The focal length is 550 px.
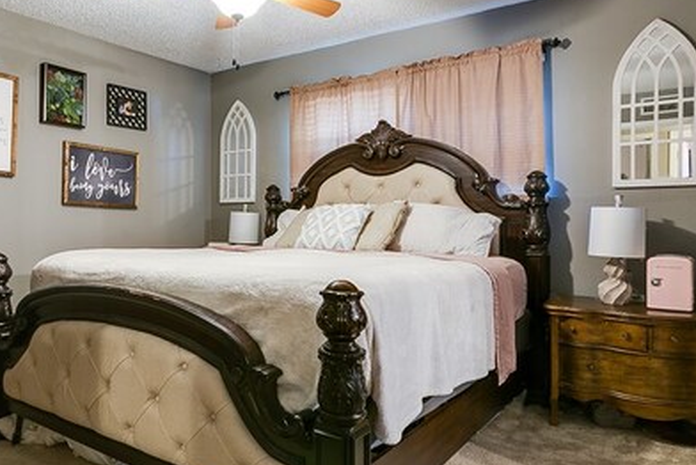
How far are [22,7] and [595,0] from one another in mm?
3705

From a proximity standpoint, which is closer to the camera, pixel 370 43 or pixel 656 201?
pixel 656 201

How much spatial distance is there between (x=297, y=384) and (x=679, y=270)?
226 cm

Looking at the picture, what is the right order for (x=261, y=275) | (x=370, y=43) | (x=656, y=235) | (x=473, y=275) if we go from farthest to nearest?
(x=370, y=43)
(x=656, y=235)
(x=473, y=275)
(x=261, y=275)

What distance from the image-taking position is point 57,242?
3822mm

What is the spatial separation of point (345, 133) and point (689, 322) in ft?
8.43

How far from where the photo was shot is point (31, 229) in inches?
143

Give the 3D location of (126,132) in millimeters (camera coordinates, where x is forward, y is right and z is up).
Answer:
(4318, -1838, 832)

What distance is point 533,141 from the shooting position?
373 cm

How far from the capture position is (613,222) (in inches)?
124

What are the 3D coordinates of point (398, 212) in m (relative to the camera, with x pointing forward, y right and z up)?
(3.66, 0.31, 0.14)

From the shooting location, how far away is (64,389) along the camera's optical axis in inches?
87.9

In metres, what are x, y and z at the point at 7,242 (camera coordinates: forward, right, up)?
(3.50, -2.34, -0.07)

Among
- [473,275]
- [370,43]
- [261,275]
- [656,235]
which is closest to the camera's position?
[261,275]

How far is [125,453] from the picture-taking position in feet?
6.73

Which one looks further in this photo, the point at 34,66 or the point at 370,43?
the point at 370,43

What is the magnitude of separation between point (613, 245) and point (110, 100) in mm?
3630

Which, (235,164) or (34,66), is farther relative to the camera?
(235,164)

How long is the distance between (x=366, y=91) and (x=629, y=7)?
176 centimetres

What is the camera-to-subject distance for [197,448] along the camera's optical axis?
184cm

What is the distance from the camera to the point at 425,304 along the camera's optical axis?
211cm

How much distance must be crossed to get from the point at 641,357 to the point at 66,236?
3.70 meters

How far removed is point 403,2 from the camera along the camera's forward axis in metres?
3.69
